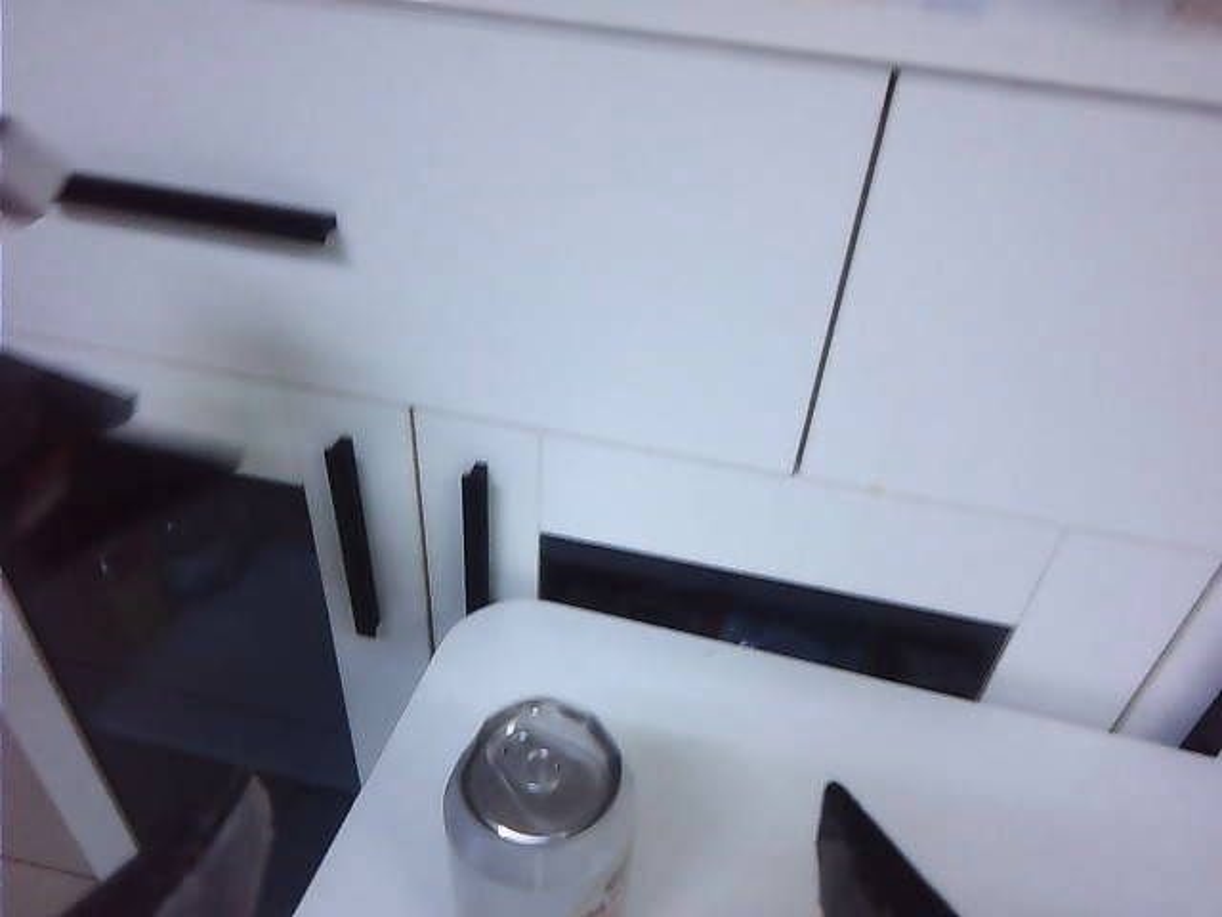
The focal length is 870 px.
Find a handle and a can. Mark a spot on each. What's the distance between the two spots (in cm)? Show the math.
Handle: pixel (340, 457), depth ~ 46.8 cm
Can: pixel (537, 807), depth ~ 27.4 cm
Gap across the image ~ 16.6 cm
Depth gap = 46.8 - 27.4 = 19.4 cm
Distance = sqrt(gap across the image**2 + depth gap**2) = sqrt(16.6**2 + 19.4**2) = 25.5 cm
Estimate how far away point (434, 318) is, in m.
0.416
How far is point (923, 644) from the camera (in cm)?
47.8
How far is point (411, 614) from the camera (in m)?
0.553
